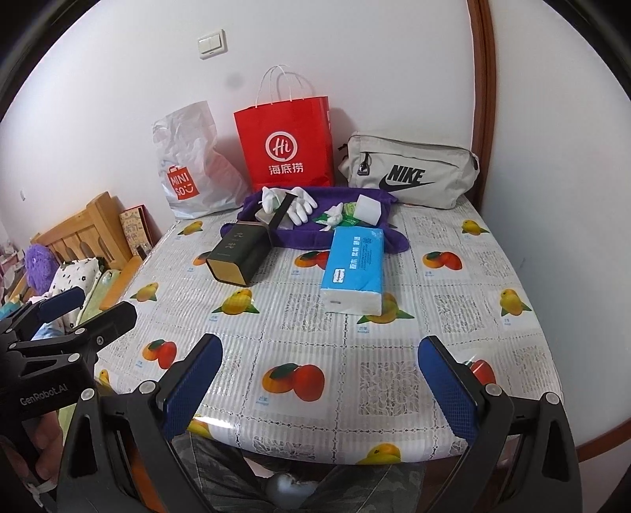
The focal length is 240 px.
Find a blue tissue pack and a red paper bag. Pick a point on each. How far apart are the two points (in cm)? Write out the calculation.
Blue tissue pack: at (351, 287), depth ≈ 33.4 cm
Red paper bag: at (286, 137), depth ≈ 54.6 cm
Gap across the image ≈ 37.8 cm
Depth gap = 54.6 − 33.4 = 21.2 cm
Straight-line distance = √(gap across the image² + depth gap²) = √(37.8² + 21.2²) = 43.3 cm
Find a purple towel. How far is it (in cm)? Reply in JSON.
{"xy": [307, 236], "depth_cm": 47.5}
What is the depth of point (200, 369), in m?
0.085
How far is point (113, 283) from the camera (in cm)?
78.2
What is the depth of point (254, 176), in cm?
64.0
